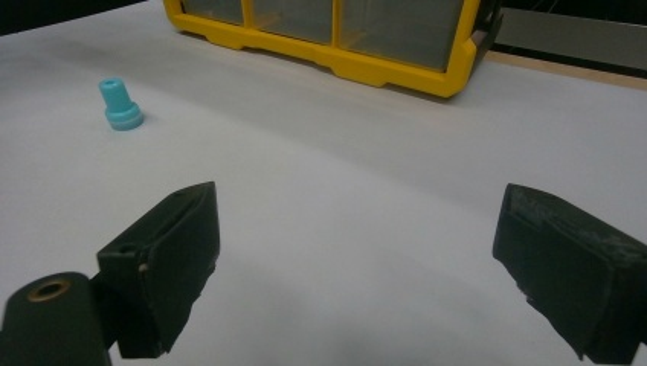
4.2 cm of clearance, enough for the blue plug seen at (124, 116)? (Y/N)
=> Y
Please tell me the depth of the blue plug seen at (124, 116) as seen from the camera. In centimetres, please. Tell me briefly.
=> Its depth is about 26.9 cm.
